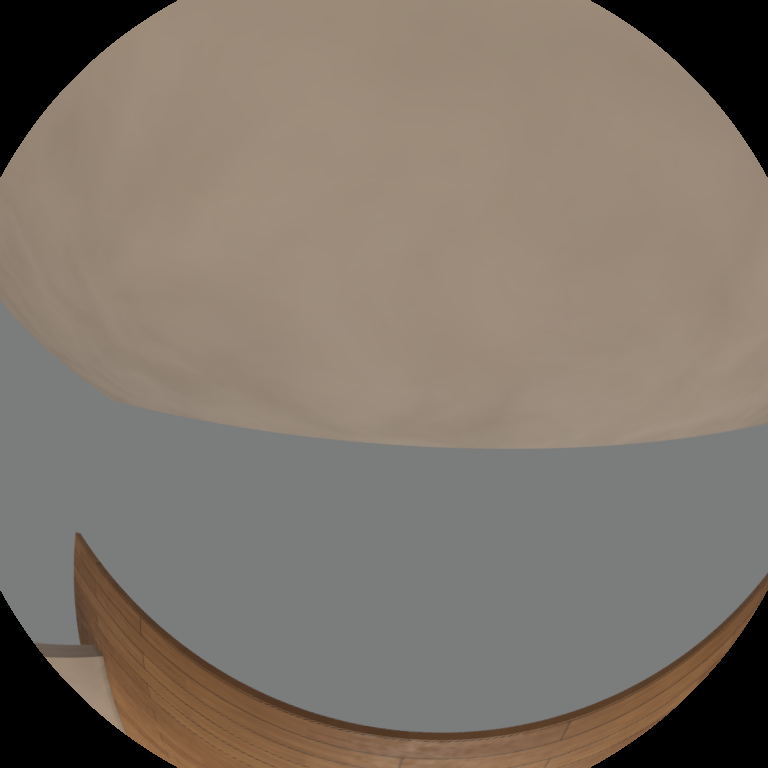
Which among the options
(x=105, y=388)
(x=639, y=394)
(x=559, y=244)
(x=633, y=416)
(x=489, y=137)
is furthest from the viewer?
(x=105, y=388)

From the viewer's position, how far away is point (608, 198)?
133 mm

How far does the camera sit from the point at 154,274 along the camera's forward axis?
0.272m

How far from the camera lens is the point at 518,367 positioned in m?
0.387

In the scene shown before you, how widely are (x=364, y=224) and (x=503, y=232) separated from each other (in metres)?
0.133

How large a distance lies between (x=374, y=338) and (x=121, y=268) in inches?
18.20

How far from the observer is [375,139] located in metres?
0.144

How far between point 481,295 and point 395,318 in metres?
0.114

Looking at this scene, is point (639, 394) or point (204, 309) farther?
point (639, 394)

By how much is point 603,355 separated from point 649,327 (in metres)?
0.096

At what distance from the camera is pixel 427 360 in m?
0.406

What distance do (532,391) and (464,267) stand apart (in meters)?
0.310

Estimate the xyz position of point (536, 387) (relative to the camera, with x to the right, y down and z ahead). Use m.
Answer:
(0.282, 0.006, 0.430)

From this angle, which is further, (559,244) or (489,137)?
(559,244)

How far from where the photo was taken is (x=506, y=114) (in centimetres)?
10.5

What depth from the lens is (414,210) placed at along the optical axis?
201 millimetres

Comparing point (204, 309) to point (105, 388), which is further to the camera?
point (105, 388)

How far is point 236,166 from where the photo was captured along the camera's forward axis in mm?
158

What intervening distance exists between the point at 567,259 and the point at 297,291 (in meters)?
0.318

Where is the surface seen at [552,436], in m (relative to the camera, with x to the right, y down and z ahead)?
(0.486, 0.151, 0.640)

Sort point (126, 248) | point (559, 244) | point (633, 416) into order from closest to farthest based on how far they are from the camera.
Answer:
1. point (559, 244)
2. point (126, 248)
3. point (633, 416)

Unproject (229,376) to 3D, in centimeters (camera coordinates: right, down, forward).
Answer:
(-36.5, -1.8, 54.7)

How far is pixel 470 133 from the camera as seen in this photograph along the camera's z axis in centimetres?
12.8
